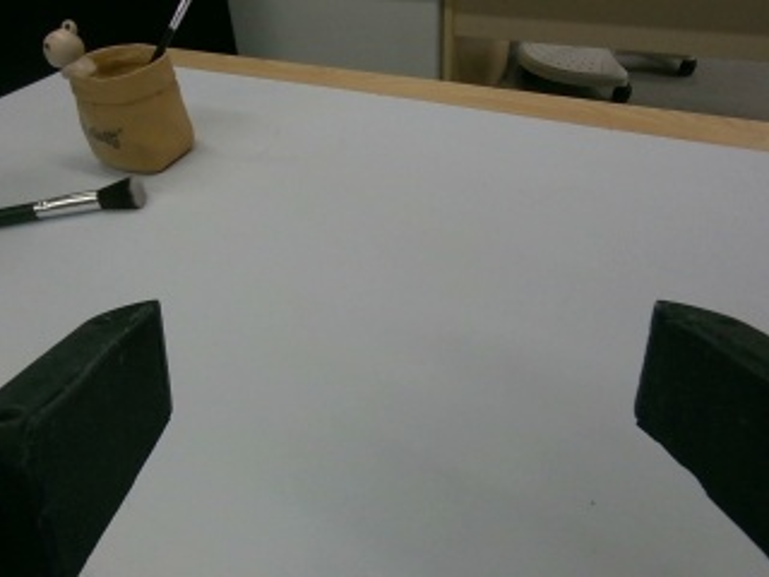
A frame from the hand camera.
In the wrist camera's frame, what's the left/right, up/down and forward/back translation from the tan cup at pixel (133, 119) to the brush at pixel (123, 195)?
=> Left by 0.001 m, down by 0.059 m and back by 0.013 m
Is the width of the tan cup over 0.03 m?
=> Yes
